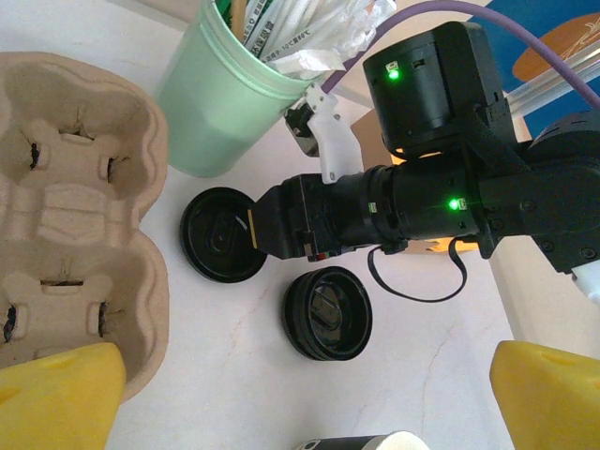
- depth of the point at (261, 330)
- 35.2cm
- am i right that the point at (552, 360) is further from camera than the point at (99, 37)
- No
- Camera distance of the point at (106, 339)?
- 22.8cm
